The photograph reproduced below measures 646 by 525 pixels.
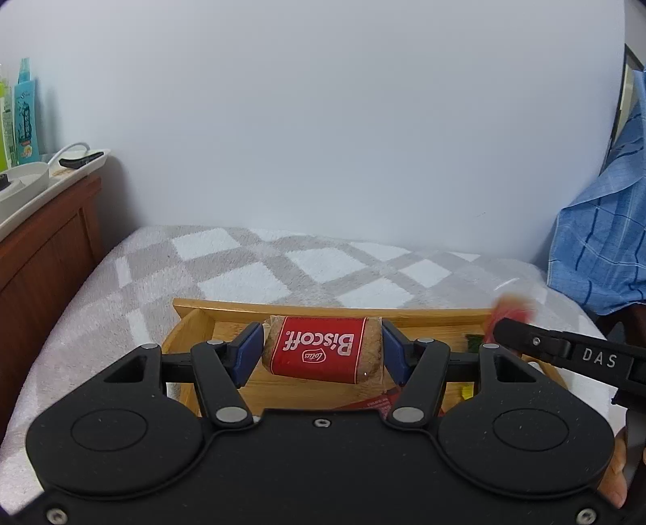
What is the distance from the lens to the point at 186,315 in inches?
9.67

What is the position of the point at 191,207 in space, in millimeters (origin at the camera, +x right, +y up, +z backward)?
(-223, 81, -478)

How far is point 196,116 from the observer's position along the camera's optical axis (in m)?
0.40

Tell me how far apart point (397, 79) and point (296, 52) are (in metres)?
0.15

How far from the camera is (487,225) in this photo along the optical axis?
1.771 ft

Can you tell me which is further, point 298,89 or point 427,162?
point 427,162

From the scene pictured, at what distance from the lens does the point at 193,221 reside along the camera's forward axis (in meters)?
0.49

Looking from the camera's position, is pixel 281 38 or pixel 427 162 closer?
pixel 281 38

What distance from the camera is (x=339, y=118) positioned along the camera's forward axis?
0.42 m

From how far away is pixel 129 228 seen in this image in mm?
483

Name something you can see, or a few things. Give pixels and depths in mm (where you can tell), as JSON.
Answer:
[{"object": "grey-and-white checked blanket", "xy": [226, 266], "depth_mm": 371}, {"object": "blue checked cloth", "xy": [606, 226]}, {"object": "Biscoff packet", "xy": [322, 350], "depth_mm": 130}, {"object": "white tray", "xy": [61, 181]}, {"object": "wooden tray", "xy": [210, 311], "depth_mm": 265}, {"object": "wooden cabinet", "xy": [49, 242]}]

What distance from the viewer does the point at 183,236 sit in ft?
1.44

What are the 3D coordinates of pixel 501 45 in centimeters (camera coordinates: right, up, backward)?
(30.2, 35.2, -34.6)

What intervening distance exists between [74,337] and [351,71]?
1.624ft

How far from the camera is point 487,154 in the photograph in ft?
1.51

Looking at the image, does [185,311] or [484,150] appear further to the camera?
[484,150]

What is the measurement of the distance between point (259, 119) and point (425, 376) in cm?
42.7

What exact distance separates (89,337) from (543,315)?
0.61m
